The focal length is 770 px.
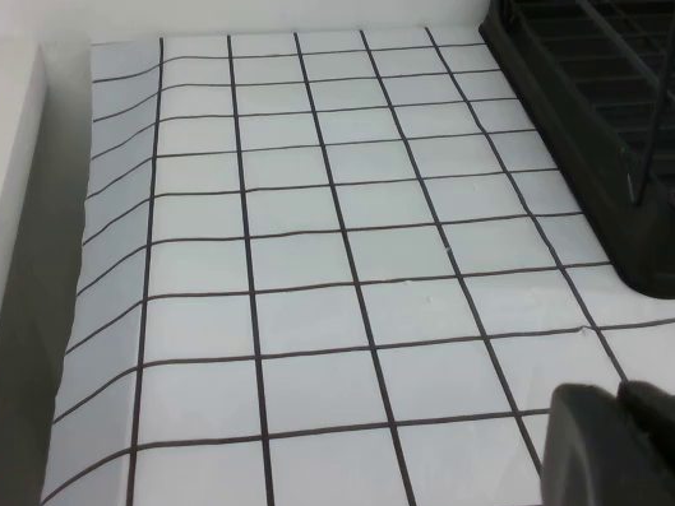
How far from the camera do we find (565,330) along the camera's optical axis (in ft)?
1.205

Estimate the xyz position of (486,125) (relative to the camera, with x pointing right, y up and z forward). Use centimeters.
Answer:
(9.7, 8.3, 51.0)

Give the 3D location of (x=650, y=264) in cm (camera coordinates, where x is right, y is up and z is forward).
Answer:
(14.9, -0.5, 38.0)

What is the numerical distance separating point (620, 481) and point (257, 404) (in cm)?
25.5

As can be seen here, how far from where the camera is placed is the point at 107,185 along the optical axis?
0.458 m

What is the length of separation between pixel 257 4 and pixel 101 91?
0.466 ft

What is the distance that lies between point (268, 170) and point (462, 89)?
0.541 ft

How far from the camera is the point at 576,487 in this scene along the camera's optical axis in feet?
0.333

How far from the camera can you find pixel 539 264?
402mm

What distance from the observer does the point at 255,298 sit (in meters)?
0.380

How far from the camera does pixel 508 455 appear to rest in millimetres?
313

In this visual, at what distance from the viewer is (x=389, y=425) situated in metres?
0.323

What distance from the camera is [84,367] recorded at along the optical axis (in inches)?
13.64

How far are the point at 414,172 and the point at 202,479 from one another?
9.24 inches

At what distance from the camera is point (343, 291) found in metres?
0.385

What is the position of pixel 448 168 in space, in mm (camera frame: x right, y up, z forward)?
(67, 51, 470)

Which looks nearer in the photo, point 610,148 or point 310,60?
point 610,148

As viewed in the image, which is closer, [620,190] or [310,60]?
[620,190]

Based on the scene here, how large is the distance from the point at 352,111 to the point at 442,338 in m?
0.215

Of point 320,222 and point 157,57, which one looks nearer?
point 320,222

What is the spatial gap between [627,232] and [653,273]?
0.94 inches
